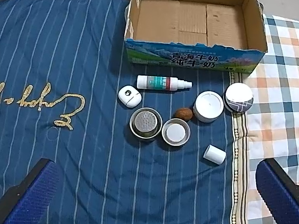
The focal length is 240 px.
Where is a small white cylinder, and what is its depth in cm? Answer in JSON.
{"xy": [215, 154], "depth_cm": 50.2}
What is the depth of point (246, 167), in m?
0.511
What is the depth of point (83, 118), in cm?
55.8
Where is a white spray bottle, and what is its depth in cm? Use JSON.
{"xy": [163, 83], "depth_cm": 57.3}
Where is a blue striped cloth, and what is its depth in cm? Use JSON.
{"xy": [38, 117], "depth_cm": 55.3}
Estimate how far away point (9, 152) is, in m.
0.508
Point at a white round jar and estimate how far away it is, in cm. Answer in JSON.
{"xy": [209, 106], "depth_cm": 54.1}
